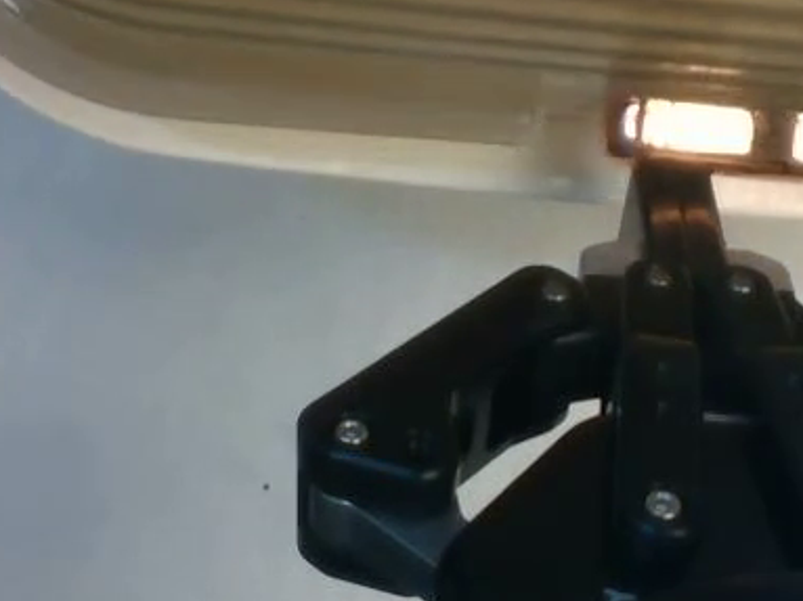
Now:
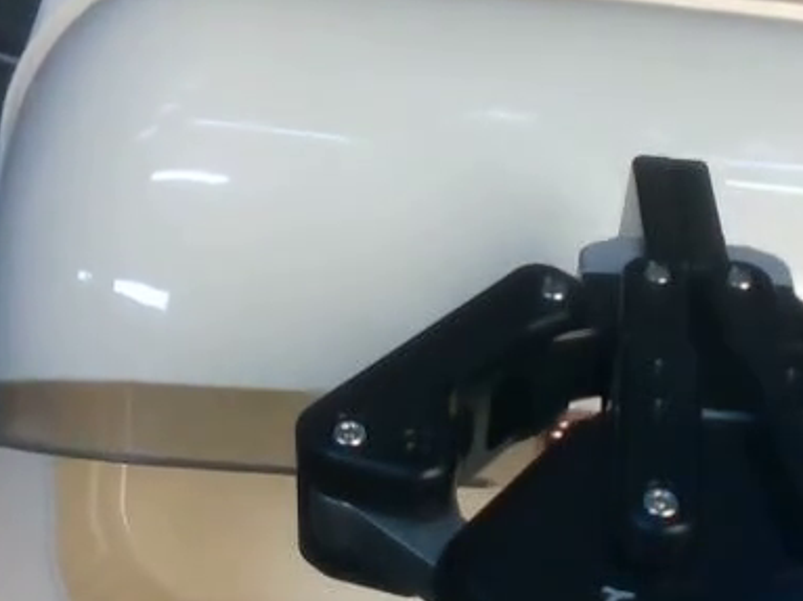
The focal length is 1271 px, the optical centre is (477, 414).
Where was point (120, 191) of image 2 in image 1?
out of view
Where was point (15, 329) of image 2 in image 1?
out of view
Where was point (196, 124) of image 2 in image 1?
out of view
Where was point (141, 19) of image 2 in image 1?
out of view
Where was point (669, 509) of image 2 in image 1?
moved
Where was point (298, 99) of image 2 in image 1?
out of view
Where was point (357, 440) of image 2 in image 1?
moved
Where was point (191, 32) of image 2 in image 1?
out of view
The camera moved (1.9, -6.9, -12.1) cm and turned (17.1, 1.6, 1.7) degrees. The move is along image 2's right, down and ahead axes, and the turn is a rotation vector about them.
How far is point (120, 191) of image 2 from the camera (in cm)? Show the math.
In image 1: out of view, so can't triangulate
Estimated depth ~ 31.3 cm
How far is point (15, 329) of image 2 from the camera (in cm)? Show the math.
In image 1: out of view, so can't triangulate
Estimated depth ~ 30.5 cm
